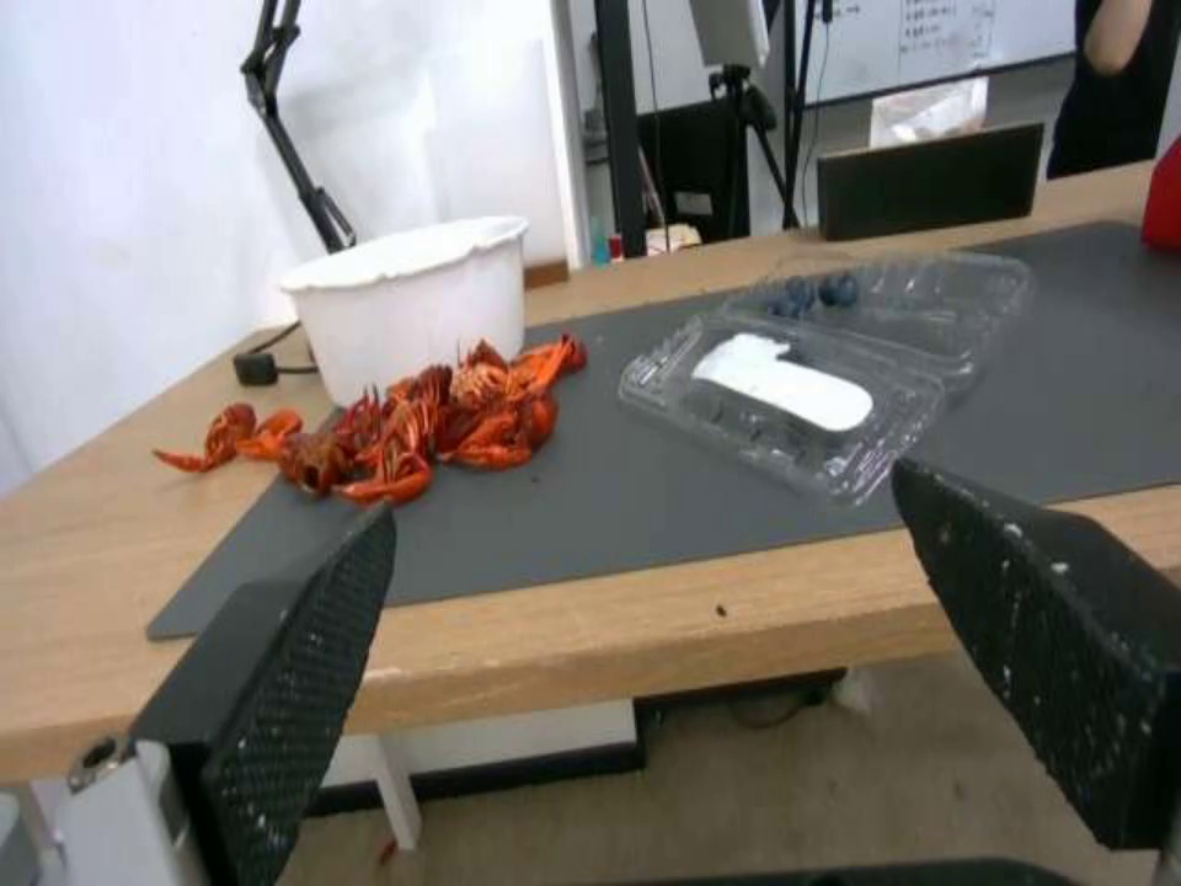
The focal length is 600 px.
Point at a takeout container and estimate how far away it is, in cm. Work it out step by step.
Pixel: (391, 305)
Opposite edges: (309, 337), (521, 274)
Size in pixels = √((521 − 309)² + (337 − 274)²) = 221 px
Real size ≈ 19.4 cm
Depth = focal length × real size / size in pixels = 600 × 19.4 / 221 = 52.7 cm
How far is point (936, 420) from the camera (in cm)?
36.1
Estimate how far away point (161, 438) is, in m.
0.58
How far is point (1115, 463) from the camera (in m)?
0.30
